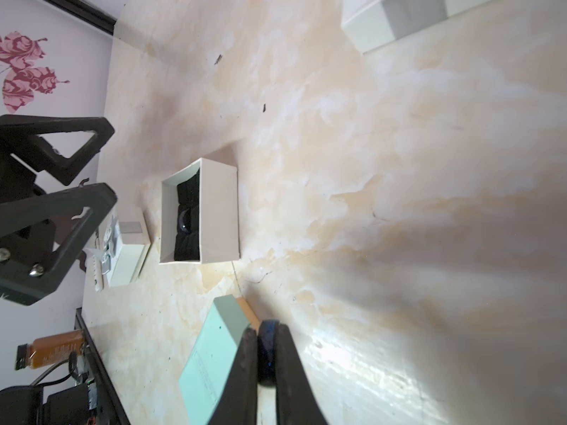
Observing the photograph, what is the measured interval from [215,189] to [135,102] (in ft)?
1.16

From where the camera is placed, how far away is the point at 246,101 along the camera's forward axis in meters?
0.20

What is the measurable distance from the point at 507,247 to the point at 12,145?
0.33 metres

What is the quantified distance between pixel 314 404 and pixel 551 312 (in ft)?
0.27

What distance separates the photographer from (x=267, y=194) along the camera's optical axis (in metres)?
0.17

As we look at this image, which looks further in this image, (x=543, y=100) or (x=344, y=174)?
(x=344, y=174)

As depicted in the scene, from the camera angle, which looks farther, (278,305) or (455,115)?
(278,305)

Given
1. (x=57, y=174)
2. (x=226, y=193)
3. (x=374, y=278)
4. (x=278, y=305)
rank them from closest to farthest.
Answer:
(x=374, y=278) → (x=278, y=305) → (x=226, y=193) → (x=57, y=174)

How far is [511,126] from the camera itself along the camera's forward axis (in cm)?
9.3

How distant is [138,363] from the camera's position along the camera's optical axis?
30.6 centimetres

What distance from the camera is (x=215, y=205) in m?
0.18

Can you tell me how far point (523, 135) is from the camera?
0.299 feet

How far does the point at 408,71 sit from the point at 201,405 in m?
0.22

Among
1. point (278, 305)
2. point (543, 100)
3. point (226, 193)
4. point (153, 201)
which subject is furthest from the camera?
point (153, 201)

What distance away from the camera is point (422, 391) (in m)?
0.11

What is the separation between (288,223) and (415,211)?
0.241 ft

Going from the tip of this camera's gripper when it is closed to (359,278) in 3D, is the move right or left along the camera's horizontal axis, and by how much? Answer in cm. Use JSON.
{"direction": "right", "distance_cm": 4.4}

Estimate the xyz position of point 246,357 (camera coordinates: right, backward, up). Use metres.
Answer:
(-0.012, -0.074, -0.041)

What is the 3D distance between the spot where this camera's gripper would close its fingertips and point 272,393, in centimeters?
8.5

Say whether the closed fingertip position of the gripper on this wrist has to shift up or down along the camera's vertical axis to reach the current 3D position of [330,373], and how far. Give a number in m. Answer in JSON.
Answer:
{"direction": "down", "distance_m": 0.033}

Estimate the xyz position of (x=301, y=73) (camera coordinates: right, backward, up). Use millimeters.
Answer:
(12, -160, 88)

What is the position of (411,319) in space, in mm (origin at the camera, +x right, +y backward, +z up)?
(56, -111, -44)

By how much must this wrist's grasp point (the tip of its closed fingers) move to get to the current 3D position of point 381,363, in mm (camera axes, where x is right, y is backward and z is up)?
(51, -21, -19)

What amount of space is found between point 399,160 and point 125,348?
423 millimetres

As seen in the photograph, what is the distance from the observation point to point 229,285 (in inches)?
7.68

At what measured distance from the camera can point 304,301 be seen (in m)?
0.15
